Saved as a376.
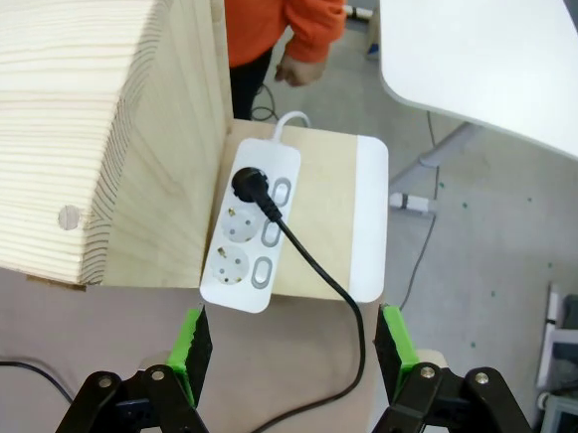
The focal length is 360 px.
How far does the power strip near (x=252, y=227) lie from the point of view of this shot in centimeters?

35.3

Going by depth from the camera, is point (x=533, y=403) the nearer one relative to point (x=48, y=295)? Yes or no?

No.

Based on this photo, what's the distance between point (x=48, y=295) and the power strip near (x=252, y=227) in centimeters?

30.0

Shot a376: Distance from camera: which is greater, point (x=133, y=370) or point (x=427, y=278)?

point (x=427, y=278)

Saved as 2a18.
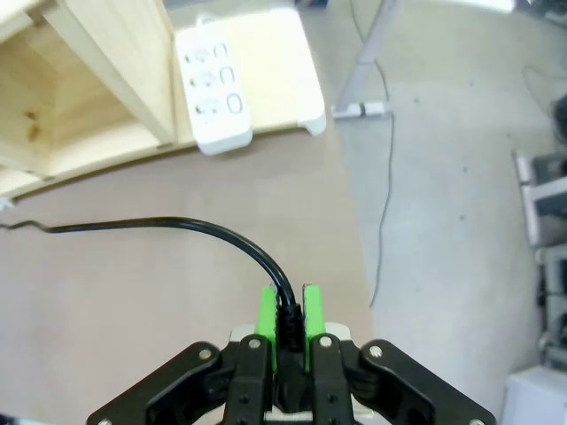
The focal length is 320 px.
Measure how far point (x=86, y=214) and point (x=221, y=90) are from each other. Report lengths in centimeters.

27.9

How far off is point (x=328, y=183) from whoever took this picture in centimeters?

44.7

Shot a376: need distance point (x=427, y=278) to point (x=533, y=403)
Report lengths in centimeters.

92.7

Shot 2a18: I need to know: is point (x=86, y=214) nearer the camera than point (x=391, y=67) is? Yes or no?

Yes.

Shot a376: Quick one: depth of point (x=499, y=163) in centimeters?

153.4

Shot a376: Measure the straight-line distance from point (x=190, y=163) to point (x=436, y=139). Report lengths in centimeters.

149.2

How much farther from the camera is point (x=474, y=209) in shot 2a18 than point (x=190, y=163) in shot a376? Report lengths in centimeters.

115.1

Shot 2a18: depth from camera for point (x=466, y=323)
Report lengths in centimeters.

132.2

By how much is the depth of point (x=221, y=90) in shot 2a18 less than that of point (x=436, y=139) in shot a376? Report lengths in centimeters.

114.4

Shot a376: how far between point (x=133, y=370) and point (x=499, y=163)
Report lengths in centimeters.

172.9

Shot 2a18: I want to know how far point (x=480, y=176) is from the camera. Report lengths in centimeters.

141.5

